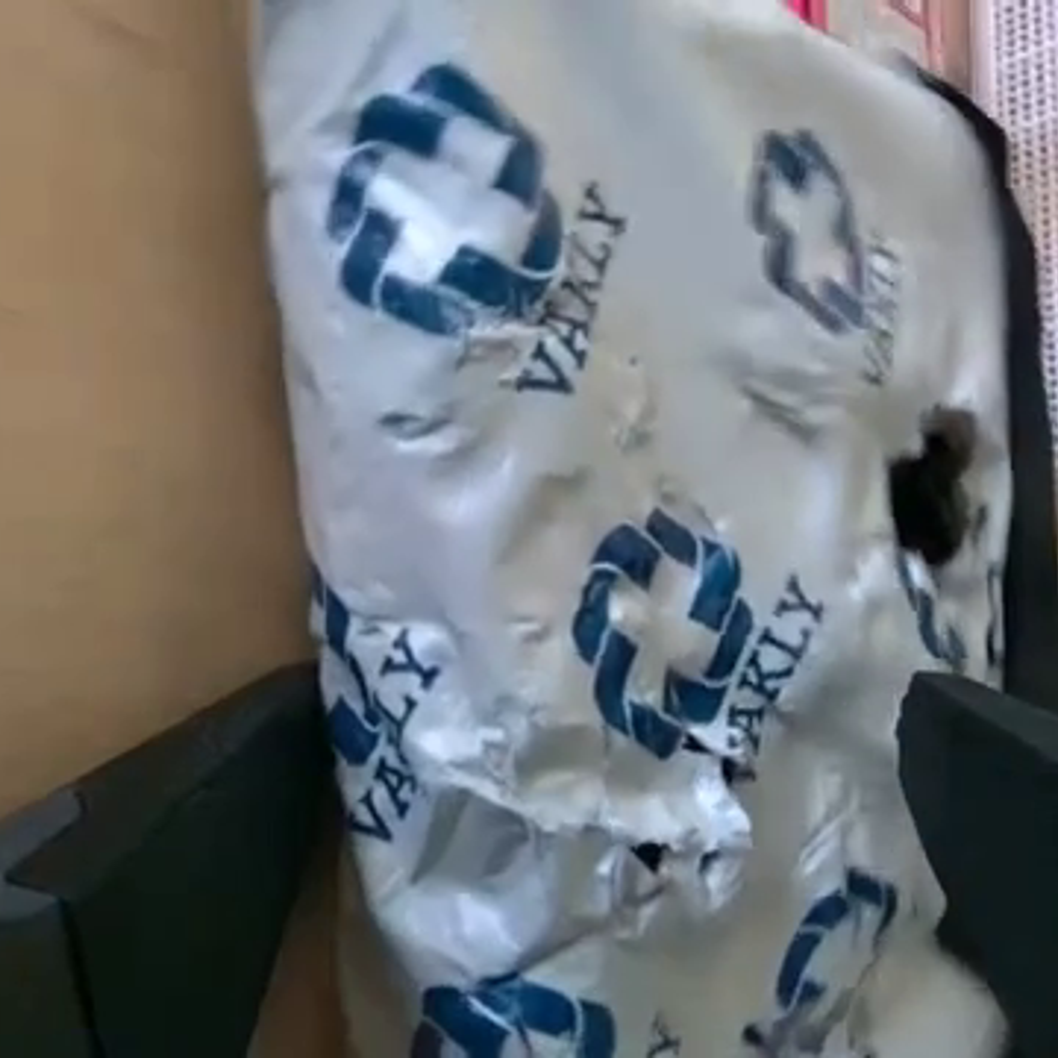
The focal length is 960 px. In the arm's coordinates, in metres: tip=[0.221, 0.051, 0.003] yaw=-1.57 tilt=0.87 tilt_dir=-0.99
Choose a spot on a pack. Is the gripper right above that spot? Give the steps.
Pack: at (639, 504)
Spot straight below the gripper: (613, 705)
Gap right in the picture: about -0.013 m, ignoring height (the point only appears right of the landing spot because of the viewpoint)
Gap up in the picture: about 0.021 m
Picture right, in the arm's axes = (cos(yaw), sin(yaw)) = (cos(-1.57), sin(-1.57)) = (0.001, -1.000)
Picture up, in the arm's axes = (-sin(yaw), cos(yaw)) = (1.000, 0.001)
Move = gap right * picture right + gap up * picture up = -0.013 * (0.001, -1.000) + 0.021 * (1.000, 0.001) = (0.021, 0.013) m
Goal = tip + move = (0.221, 0.051) + (0.021, 0.013) = (0.242, 0.064) m
Distance to move = sqrt(0.021^2 + 0.013^2) = 0.025 m
Lined up (within 0.02 m)? 0.025 >= 0.02, so no
